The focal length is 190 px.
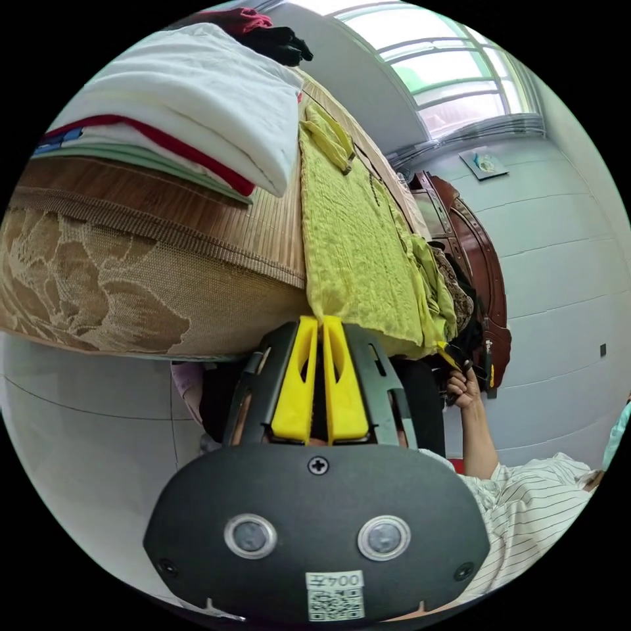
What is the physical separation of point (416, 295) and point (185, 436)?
3.715ft

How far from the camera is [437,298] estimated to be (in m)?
0.952

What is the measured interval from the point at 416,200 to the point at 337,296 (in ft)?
8.956

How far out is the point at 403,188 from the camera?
183.5cm

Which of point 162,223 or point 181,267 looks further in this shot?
point 181,267

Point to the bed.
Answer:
(99, 290)

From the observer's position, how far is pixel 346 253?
11.72 inches

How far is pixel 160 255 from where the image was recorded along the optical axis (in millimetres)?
114

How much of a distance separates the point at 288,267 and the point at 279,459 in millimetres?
182

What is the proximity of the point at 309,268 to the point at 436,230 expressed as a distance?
7.842 feet

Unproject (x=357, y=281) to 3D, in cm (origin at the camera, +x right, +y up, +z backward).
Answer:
(7.1, 7.0, -31.4)

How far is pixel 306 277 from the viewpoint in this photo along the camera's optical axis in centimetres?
20.9

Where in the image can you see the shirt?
[359,243]

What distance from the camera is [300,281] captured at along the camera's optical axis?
205mm

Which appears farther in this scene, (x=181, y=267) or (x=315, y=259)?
(x=315, y=259)

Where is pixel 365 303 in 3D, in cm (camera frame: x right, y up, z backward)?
(8.5, 3.3, -32.1)

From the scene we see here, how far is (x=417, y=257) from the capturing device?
91.7cm

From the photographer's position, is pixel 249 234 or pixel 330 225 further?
pixel 330 225

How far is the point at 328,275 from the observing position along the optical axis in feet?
0.793
